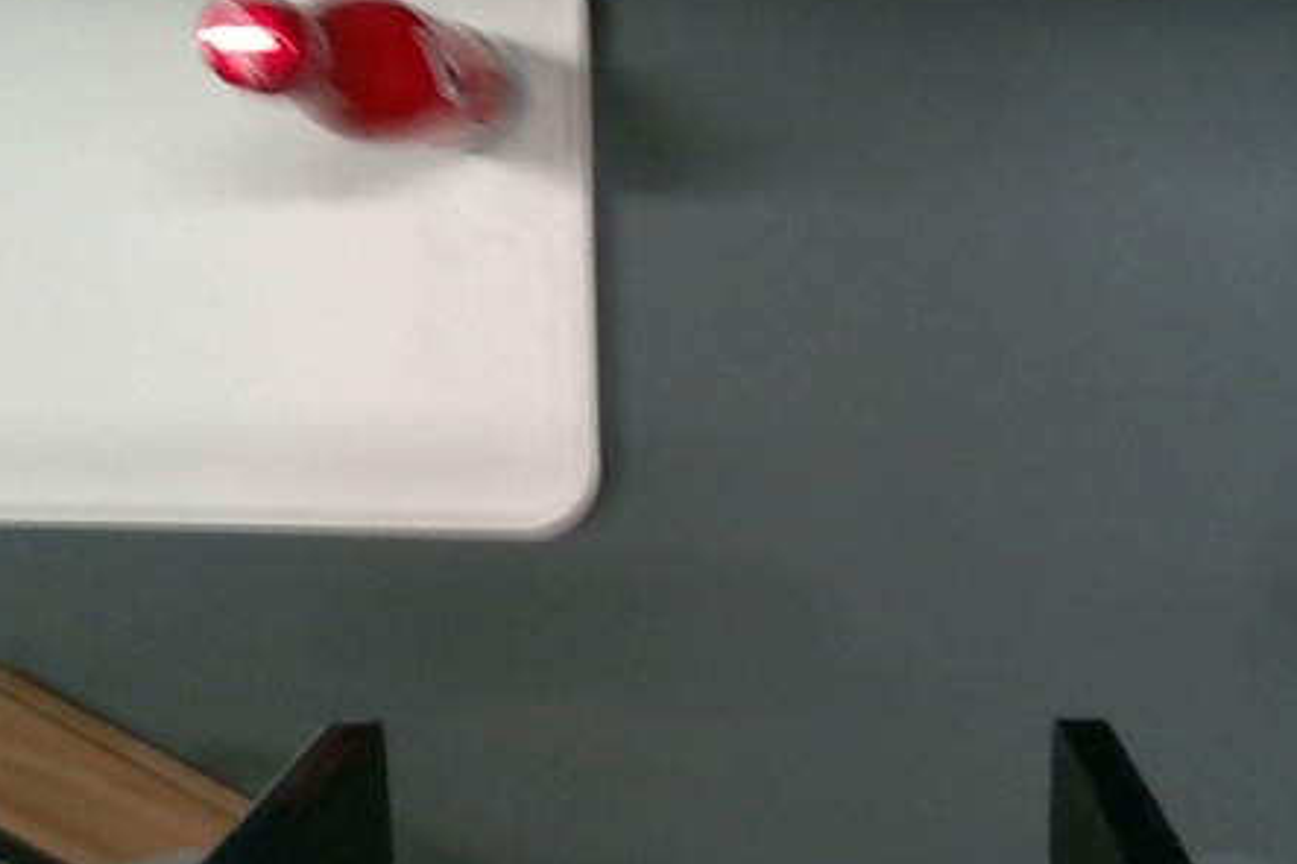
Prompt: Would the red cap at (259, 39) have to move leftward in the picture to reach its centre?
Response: no

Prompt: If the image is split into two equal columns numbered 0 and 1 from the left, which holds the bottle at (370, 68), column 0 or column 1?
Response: column 0

